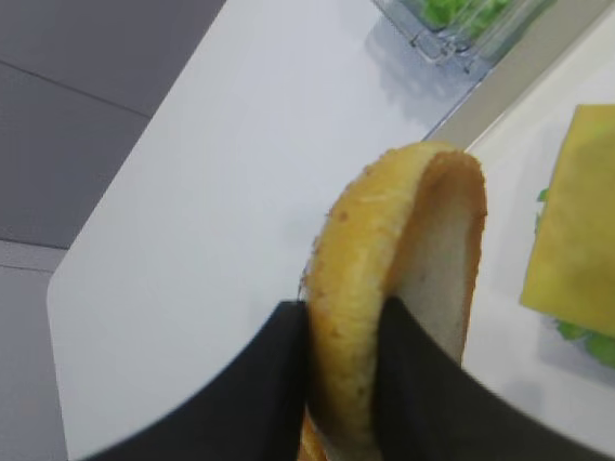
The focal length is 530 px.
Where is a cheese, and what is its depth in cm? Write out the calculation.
Pixel: (609, 227)
Edges: (599, 106), (599, 331)
Size in the image = 331 − 106 = 225 px
True size ≈ 9.0 cm
Depth = focal length × true size ÷ size in the image = 530 × 9.0 ÷ 225 = 21.2 cm
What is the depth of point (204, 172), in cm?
51.2
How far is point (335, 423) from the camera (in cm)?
10.9
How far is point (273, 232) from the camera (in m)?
0.428
